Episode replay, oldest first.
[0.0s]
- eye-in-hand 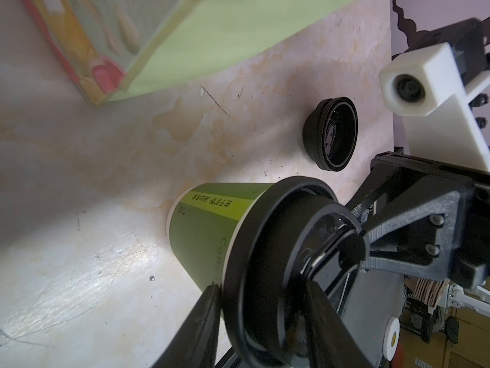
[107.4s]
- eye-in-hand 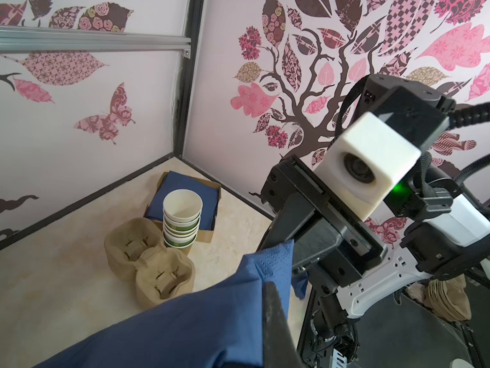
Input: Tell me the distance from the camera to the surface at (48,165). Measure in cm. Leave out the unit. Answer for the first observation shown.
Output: 12.9
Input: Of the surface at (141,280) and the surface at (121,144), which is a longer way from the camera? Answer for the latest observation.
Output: surface at (121,144)
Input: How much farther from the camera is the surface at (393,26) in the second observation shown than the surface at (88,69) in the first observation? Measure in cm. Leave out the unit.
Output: 38.0
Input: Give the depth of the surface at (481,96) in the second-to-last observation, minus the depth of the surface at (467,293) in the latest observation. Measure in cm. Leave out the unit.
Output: -71.8
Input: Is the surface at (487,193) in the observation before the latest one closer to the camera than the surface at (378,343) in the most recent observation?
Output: Yes.
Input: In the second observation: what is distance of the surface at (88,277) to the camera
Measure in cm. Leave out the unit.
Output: 54.3
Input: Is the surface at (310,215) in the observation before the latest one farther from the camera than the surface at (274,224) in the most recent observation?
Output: No.
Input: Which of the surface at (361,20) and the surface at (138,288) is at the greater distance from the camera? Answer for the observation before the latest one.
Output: surface at (361,20)
